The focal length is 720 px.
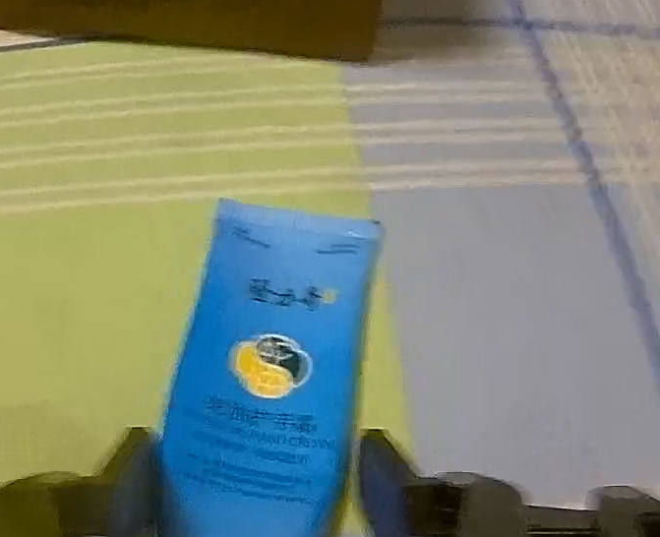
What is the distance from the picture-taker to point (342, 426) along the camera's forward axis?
152mm

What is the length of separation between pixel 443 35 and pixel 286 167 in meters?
0.085

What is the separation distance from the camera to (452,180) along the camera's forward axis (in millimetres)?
220

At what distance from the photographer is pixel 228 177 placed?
21.5 cm

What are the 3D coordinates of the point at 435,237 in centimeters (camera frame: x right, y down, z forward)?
(3.0, -0.9, 20.9)

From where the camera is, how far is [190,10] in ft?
0.753

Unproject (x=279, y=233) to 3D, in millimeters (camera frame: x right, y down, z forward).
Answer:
(-13, -9, 195)

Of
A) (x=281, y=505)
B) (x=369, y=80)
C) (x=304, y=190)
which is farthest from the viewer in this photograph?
(x=369, y=80)

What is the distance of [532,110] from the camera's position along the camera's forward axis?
0.786ft

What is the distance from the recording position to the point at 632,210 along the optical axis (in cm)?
22.0

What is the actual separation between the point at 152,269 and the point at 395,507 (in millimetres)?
115

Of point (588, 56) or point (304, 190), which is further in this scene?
point (588, 56)

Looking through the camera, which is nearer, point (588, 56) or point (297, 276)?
point (297, 276)

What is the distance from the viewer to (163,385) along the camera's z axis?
17.9 centimetres

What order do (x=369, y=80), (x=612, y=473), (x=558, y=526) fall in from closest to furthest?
1. (x=558, y=526)
2. (x=612, y=473)
3. (x=369, y=80)

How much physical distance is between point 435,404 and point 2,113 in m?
0.164

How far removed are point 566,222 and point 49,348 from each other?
0.152 metres

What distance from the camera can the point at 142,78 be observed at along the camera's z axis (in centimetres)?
23.5

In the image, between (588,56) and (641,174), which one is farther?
(588,56)

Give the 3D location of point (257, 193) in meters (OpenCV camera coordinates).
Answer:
(-0.021, -0.022, 0.212)

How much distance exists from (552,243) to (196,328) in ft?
0.353

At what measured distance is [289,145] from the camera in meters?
0.223

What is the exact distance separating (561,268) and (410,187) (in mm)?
50
